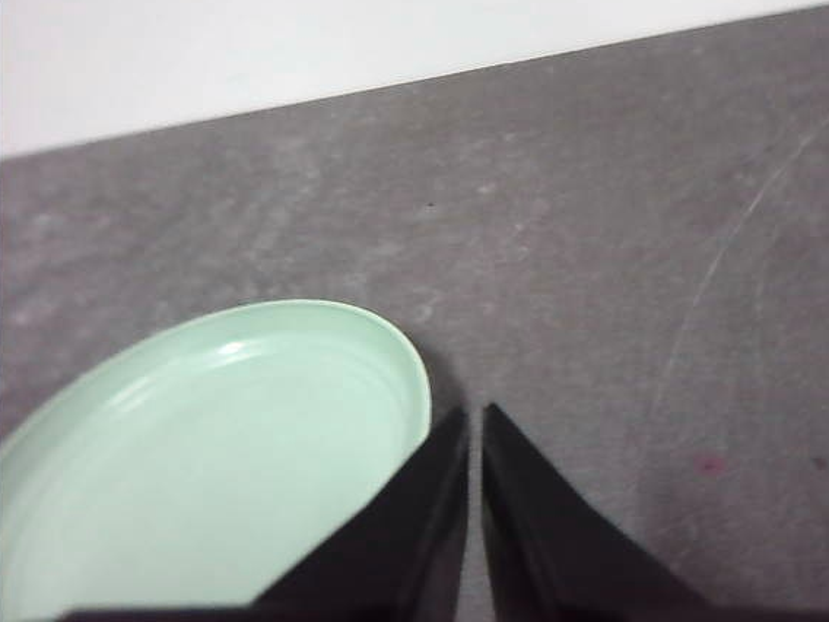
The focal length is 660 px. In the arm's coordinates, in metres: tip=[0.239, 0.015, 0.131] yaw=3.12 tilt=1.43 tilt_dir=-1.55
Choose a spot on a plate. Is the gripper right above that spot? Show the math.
Plate: at (175, 479)
Where the gripper would land: below the picture
Gap right in the picture ≈ -0.165 m
Gap up in the picture ≈ 0.116 m
Picture right, in the arm's axes = (cos(yaw), sin(yaw)) = (cos(3.12), sin(3.12)) = (-1.000, 0.022)
Picture up, in the arm's axes = (-sin(yaw), cos(yaw)) = (-0.022, -1.000)
Move = gap right × picture right + gap up × picture up = -0.165 × (-1.000, 0.022) + 0.116 × (-0.022, -1.000) = (0.162, -0.120) m
Goal = tip + move = (0.239, 0.015) + (0.162, -0.120) = (0.401, -0.105) m
Length of the move = √(0.162² + (-0.120)²) = 0.202 m
Lined up (within 0.02 m)? 0.202 ≥ 0.02, so no
